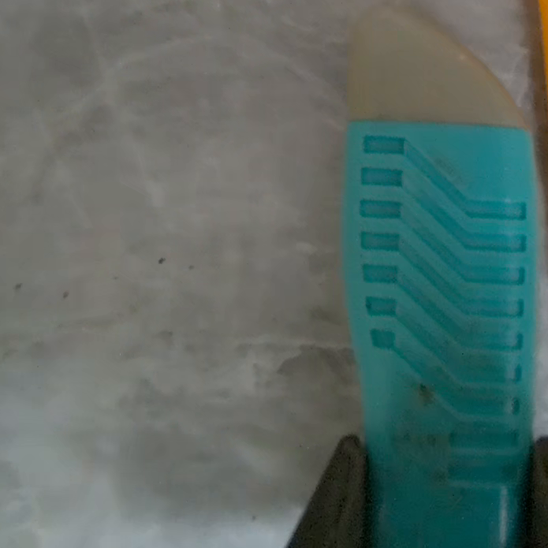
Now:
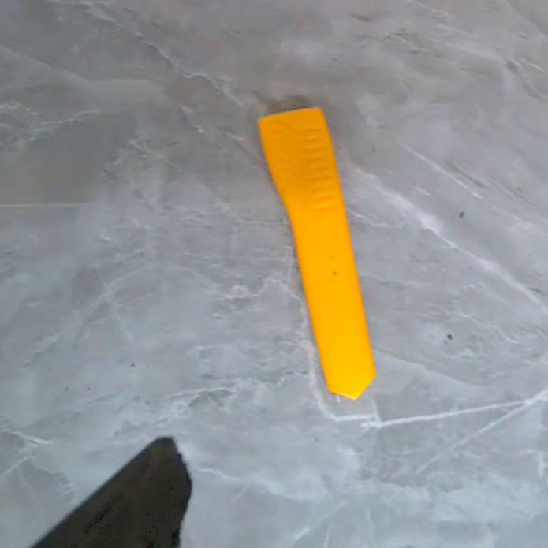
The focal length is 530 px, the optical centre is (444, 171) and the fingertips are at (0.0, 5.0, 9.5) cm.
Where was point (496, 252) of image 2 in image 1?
out of view
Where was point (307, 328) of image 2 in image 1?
[545, 248]
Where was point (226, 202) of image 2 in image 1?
out of view
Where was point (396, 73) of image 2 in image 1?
out of view
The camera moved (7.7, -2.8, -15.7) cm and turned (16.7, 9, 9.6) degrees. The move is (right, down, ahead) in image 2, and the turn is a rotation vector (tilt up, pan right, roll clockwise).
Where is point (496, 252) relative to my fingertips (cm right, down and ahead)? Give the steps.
In image 1: out of view, so can't triangulate
Depth ≈ 29.9 cm
Right of the camera ≈ 2.9 cm
Down from the camera ≈ 4.3 cm
Offset = (right, down, depth) − fingertips = (2.9, 4.3, 29.9) − (0.0, 5.0, 9.5) = (2.9, -0.7, 20.4) cm
Between the fingers? no
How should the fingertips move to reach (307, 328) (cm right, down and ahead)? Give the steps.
In image 1: (545, 248)
Lens distortion: small
Corrected for the turn = (545, 248) rotated by (-16.7, -9, -9.6) degrees = (491, 401)
Shift in x = 491 − 307 = 184 px
Pixels from centre = 491 − 444 = 47 px
Depth = (focal length × move right − pixels from centre × move ahead) / shift = (530 × 7.7 − 47 × (-15.7)) / 184 = (4081 − (-737.9)) / 184 = 4818.9 / 184 = 26.2 cm
Right of the camera ≈ -6.8 cm
Down from the camera ≈ 7.3 cm
Offset = (right, down, depth) − fingertips = (-6.8, 7.3, 26.2) − (0.0, 5.0, 9.5) = (-6.8, 2.3, 16.7) cm
Between the fingers? no
